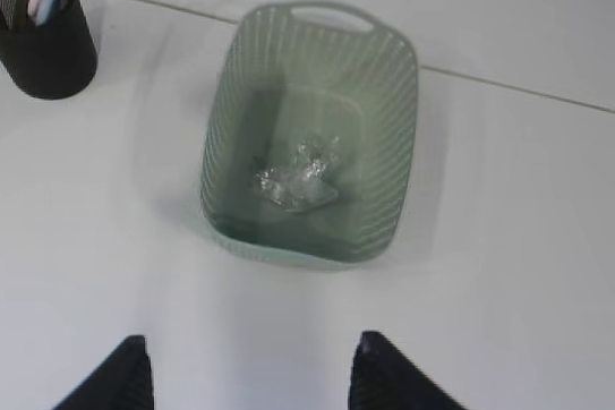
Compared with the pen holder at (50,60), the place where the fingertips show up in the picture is lower.
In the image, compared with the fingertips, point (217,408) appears lower.
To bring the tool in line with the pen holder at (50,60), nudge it left.
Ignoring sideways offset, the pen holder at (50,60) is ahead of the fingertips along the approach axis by 37.6 centimeters.
